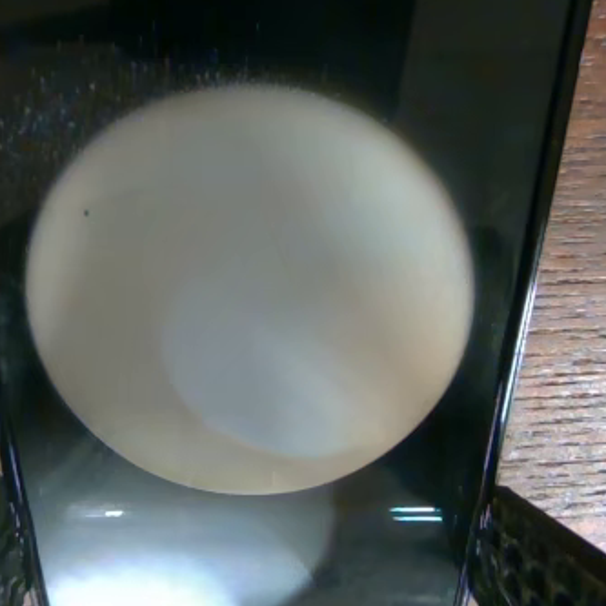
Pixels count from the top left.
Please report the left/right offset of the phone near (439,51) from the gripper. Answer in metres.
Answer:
Right: 0.020 metres
